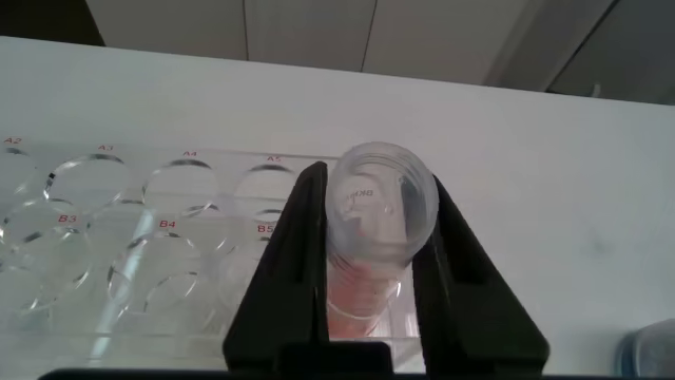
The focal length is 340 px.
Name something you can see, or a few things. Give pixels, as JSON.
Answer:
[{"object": "clear rack", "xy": [126, 228]}]

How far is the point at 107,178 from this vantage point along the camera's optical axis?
5.37 inches

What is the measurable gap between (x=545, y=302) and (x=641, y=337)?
5.0 cm

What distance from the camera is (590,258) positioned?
22.3cm

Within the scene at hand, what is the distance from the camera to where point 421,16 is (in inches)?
37.05

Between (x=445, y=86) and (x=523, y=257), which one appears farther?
(x=445, y=86)

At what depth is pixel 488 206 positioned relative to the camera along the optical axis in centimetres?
23.8

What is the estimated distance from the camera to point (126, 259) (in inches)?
4.97

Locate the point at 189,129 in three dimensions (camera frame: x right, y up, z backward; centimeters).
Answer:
(-10.5, 4.4, -25.1)

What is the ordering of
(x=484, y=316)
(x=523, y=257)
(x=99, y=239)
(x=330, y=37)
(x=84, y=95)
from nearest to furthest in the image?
(x=484, y=316)
(x=99, y=239)
(x=523, y=257)
(x=84, y=95)
(x=330, y=37)

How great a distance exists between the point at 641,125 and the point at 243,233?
37.8cm

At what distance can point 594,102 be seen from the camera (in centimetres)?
32.5

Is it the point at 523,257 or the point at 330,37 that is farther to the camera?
the point at 330,37

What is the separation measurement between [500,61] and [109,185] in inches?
37.37

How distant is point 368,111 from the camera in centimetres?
28.2

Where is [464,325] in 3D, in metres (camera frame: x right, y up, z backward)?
(0.027, -0.028, -0.070)

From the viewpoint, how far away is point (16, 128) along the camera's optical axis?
0.771 feet
